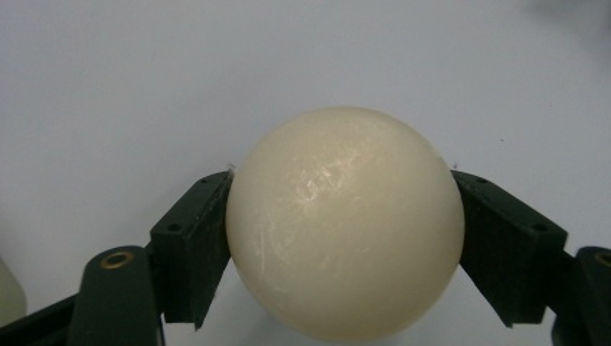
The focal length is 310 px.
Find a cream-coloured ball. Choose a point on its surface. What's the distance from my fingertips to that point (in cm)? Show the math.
Where the fingertips would meet: at (332, 193), depth ≈ 11.4 cm
Cream-coloured ball: at (346, 219), depth ≈ 7.3 cm
Forward = object depth - fingertip depth = 7.3 - 11.4 = -4.1 cm
Right of the fingertips ≈ 0.0 cm
Down from the fingertips ≈ 0.3 cm
Distance = √(forward² + right² + down²) = √((-4.1)² + 0.0² + 0.3²) = 4.1 cm
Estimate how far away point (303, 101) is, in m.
0.19
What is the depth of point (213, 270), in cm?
8.0
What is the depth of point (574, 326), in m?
0.06
